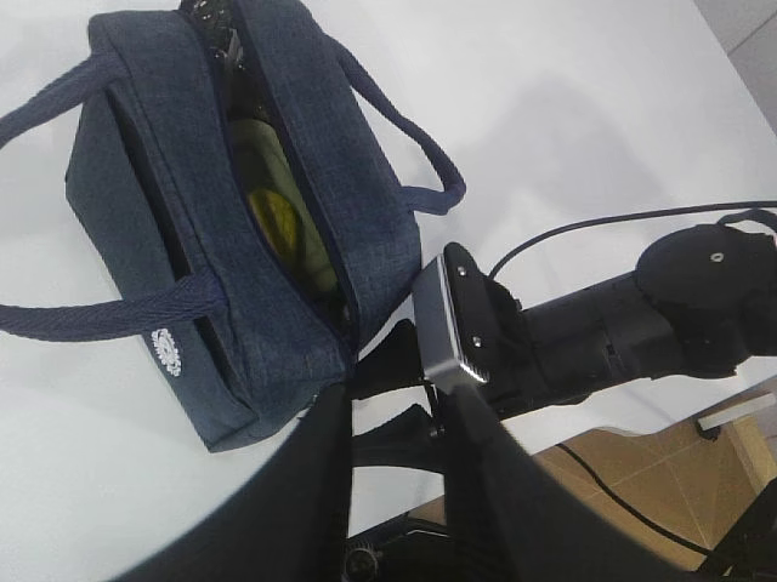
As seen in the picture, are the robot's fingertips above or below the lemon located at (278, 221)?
Below.
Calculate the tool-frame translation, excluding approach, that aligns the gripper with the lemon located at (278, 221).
Left: 7.1 centimeters / down: 2.5 centimeters.
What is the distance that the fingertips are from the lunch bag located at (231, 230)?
Roughly 17.3 centimeters.
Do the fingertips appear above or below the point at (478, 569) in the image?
Above.
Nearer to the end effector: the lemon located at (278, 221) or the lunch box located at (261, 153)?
The lemon.
